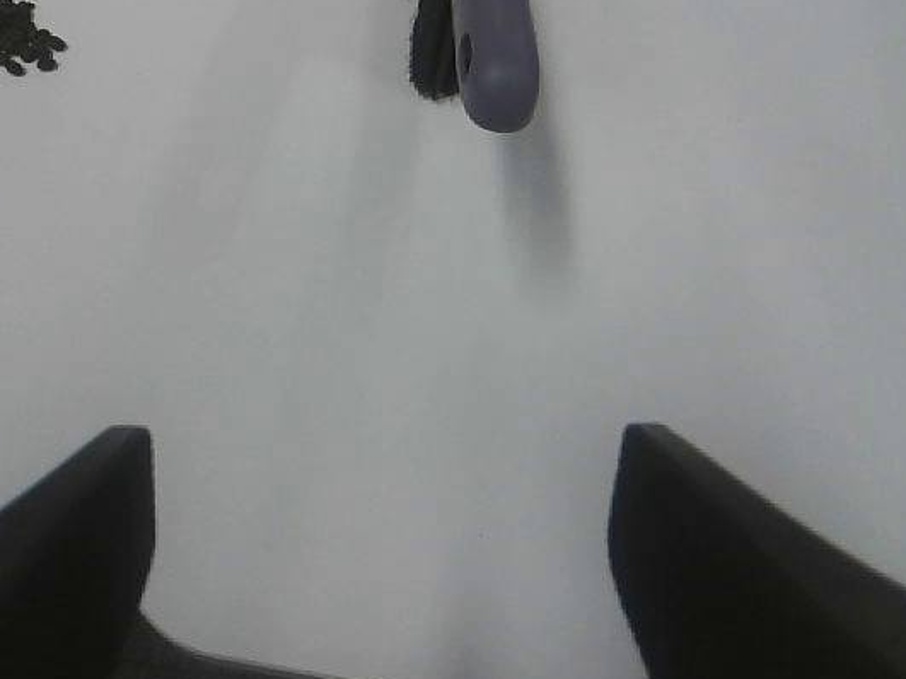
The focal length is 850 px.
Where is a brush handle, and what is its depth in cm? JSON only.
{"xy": [493, 24], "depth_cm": 30.3}
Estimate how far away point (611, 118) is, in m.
0.477
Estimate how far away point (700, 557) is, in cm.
9.4
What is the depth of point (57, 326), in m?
0.391
